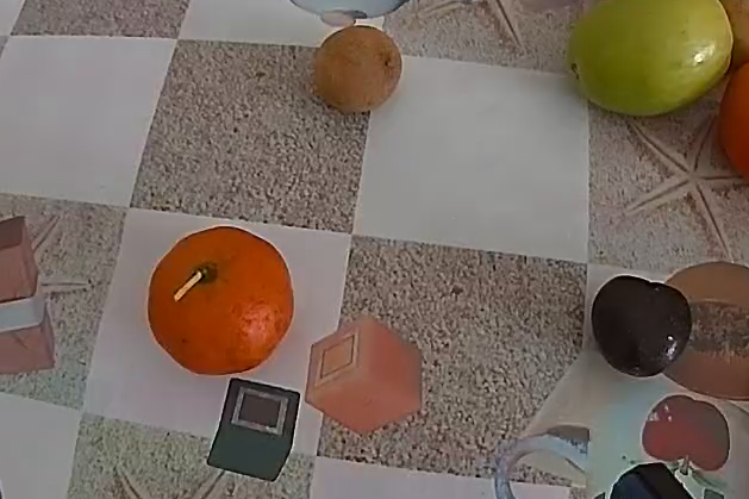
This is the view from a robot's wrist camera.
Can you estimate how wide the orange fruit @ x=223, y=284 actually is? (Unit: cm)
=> About 3.6cm.
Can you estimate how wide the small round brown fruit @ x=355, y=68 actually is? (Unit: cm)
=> About 2.4cm.
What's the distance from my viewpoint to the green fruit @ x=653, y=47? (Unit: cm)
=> About 17.4cm.
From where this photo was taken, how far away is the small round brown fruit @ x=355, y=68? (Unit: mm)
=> About 195mm.
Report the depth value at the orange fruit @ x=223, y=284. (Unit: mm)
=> About 170mm.
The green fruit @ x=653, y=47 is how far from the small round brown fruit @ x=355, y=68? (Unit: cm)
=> About 8.2cm.
